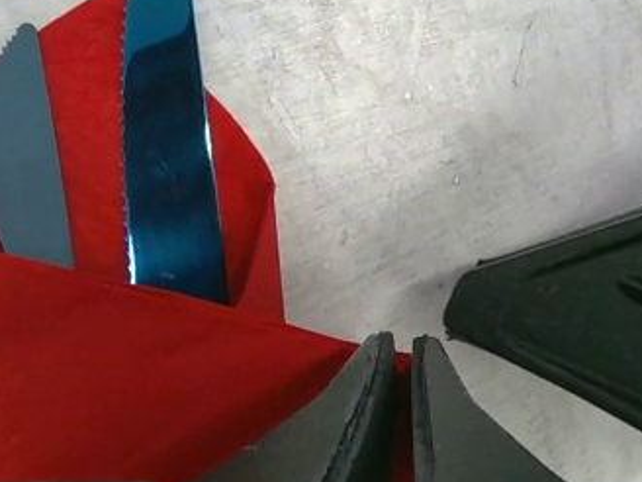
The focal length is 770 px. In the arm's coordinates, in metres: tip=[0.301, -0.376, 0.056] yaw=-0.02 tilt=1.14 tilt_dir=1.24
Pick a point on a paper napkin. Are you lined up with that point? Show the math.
Paper napkin: at (45, 351)
Going straight down, the gripper lands at: (326, 355)
Error right in the picture ~ -0.061 m
Error up in the picture ~ -0.001 m
Picture right, in the arm's axes = (cos(yaw), sin(yaw)) = (cos(-0.02), sin(-0.02)) = (1.000, -0.020)
Picture up, in the arm's axes = (-sin(yaw), cos(yaw)) = (0.020, 1.000)
Move = error right * picture right + error up * picture up = -0.061 * (1.000, -0.020) + (-0.001) * (0.020, 1.000) = (-0.061, 0.000) m
Target = tip + move = (0.301, -0.376) + (-0.061, 0.000) = (0.240, -0.376) m
Distance to move = sqrt((-0.061)**2 + 0.000**2) = 0.061 m
Lined up (within 0.02 m)? 0.061 >= 0.02, so no
